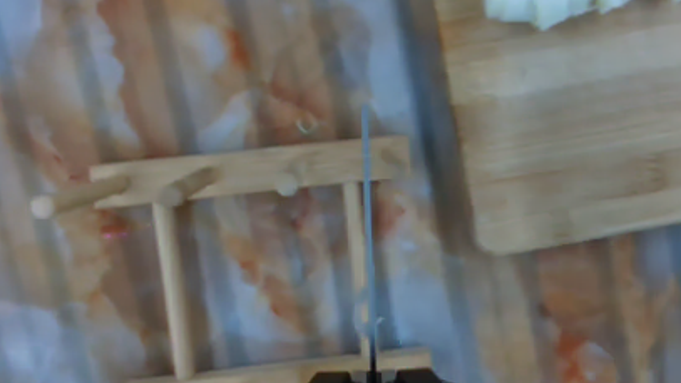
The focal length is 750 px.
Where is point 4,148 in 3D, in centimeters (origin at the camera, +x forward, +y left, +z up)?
(39.4, 17.0, 2.2)

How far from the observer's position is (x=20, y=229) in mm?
399

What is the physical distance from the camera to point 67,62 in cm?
38.8

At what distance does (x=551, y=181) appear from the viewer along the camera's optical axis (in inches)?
14.81

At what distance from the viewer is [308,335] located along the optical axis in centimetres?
40.4

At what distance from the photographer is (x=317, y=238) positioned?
0.397 m

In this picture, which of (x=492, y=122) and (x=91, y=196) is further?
(x=492, y=122)

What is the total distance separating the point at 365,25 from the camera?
0.384m

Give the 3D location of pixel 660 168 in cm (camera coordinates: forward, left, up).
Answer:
(37.5, -16.2, 1.2)

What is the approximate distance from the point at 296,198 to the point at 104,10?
5.26 inches

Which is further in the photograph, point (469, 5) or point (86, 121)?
point (86, 121)

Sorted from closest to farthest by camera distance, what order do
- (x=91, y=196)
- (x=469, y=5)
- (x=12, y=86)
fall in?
(x=91, y=196) < (x=469, y=5) < (x=12, y=86)

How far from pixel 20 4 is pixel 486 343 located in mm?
295

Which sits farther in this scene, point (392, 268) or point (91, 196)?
point (392, 268)

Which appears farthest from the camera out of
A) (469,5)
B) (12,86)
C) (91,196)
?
(12,86)

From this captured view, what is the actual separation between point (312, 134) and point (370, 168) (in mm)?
36

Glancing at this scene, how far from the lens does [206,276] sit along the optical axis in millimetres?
400

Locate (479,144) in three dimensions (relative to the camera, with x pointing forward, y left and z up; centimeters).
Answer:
(37.4, -6.9, 2.3)

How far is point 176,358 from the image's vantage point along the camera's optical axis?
39.7 cm

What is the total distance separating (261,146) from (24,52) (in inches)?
4.95

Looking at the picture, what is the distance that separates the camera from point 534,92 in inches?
14.58

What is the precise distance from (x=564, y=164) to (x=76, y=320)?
0.870ft

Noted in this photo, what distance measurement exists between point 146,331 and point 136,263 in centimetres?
3.7
